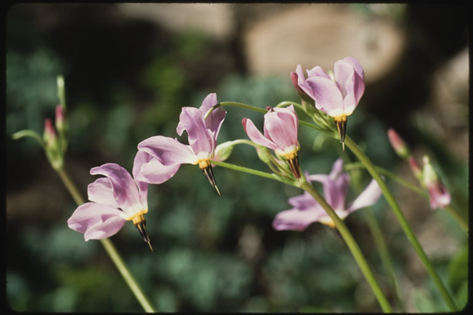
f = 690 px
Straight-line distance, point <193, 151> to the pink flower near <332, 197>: 5.8 cm.
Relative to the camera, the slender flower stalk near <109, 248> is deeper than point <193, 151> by 3.2 cm.
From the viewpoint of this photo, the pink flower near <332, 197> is 21.6 cm away.
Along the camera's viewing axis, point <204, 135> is 17.6 cm out.
